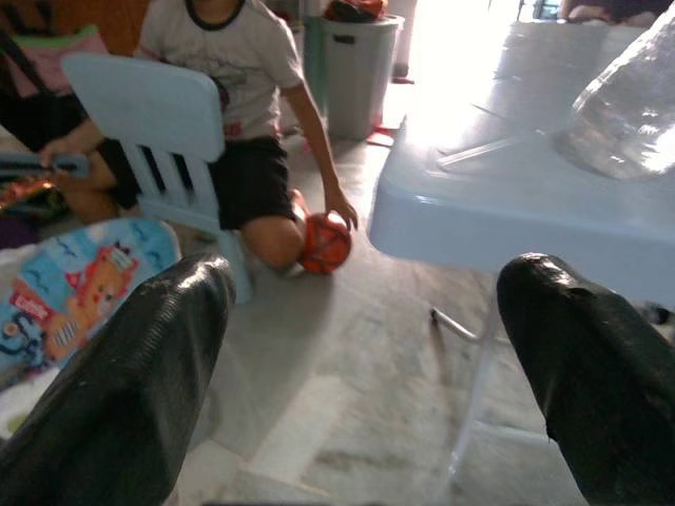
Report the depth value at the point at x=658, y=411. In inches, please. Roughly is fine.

2

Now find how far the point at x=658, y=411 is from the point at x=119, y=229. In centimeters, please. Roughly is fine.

93

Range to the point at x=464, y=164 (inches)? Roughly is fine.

10

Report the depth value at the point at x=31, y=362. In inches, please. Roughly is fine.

32

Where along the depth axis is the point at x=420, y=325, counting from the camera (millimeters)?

1152

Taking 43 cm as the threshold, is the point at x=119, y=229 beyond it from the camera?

yep

